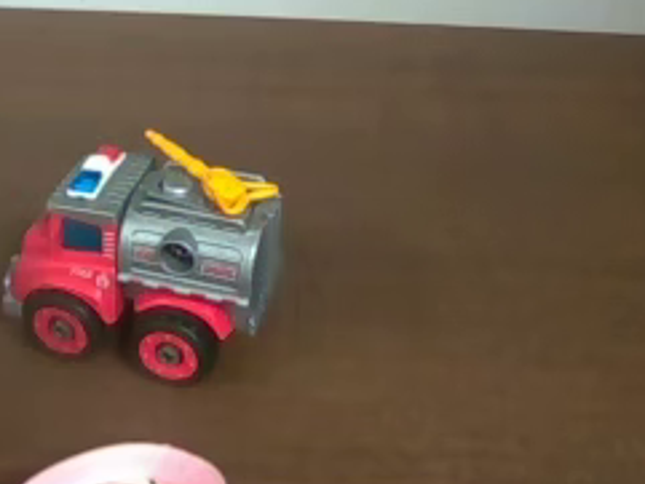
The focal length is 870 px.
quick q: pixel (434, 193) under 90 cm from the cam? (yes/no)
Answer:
yes
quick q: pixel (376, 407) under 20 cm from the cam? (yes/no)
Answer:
no
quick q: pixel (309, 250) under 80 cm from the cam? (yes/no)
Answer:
yes
